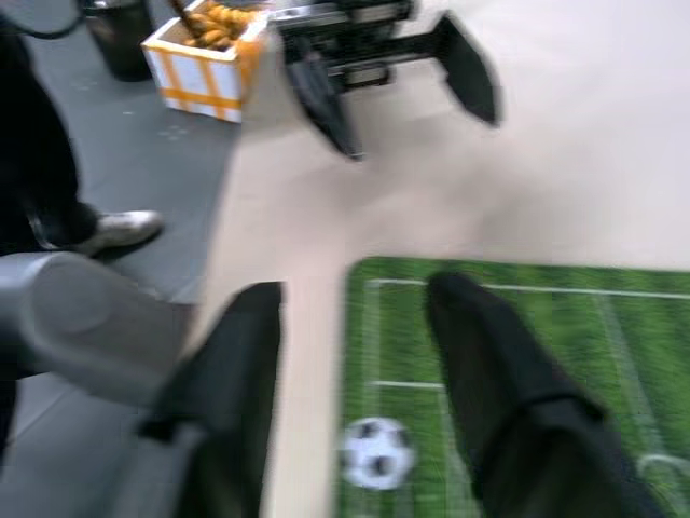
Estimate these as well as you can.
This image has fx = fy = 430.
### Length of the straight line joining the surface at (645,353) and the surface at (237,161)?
Around 8.8 in.

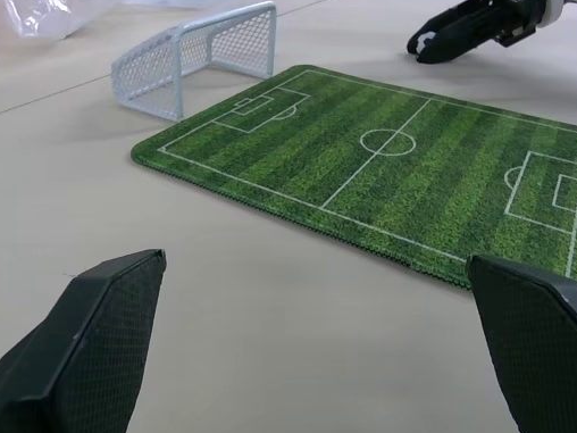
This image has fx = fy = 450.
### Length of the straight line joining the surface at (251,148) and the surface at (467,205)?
Around 4.6 in.

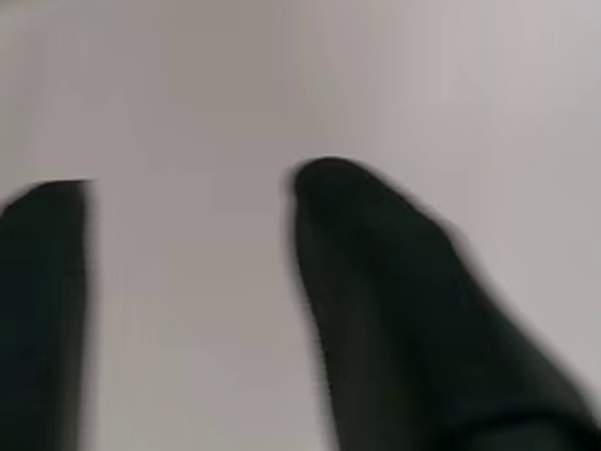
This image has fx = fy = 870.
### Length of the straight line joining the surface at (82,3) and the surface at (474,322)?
Around 4.4 in.

